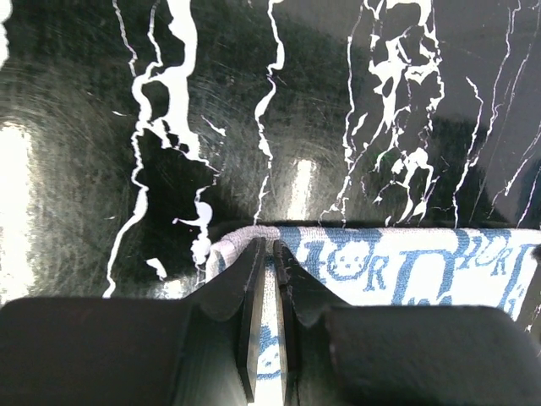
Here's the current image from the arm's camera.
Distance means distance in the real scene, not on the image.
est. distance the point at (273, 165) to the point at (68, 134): 78 mm
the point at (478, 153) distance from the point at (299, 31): 137 mm
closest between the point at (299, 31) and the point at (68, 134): The point at (68, 134)
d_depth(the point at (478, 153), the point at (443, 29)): 37 mm
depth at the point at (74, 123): 112 mm
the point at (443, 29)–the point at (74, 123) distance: 170 mm
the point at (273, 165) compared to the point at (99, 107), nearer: The point at (99, 107)
